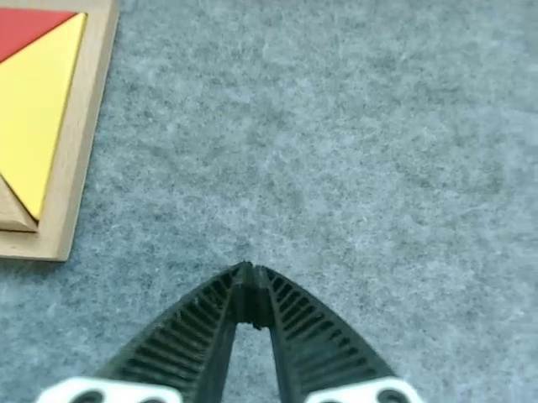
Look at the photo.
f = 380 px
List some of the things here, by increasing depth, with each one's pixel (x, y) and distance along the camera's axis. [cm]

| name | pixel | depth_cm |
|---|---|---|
| natural wood block | [52, 240] | 13.9 |
| yellow triangle block | [35, 81] | 15.6 |
| wooden puzzle tray | [55, 54] | 16.0 |
| red triangle block | [18, 28] | 16.4 |

